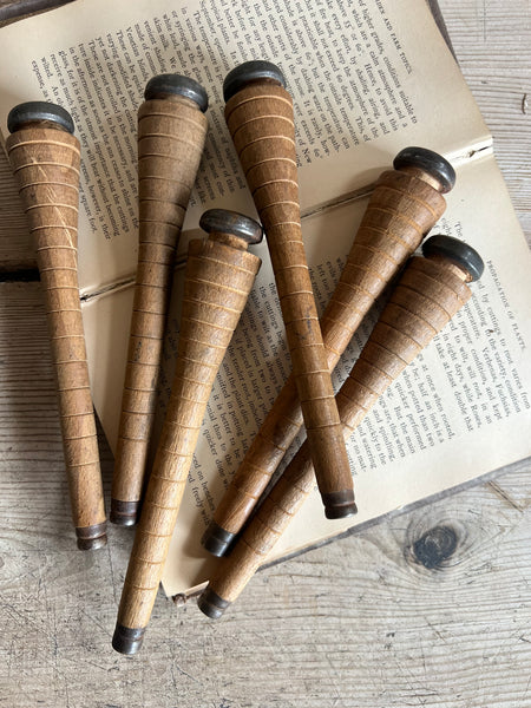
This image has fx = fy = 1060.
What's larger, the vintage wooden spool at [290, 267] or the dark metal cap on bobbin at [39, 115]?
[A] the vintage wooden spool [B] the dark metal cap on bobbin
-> [A]
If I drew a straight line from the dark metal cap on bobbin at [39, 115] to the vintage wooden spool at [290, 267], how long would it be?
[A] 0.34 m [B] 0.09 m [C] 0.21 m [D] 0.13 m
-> [D]
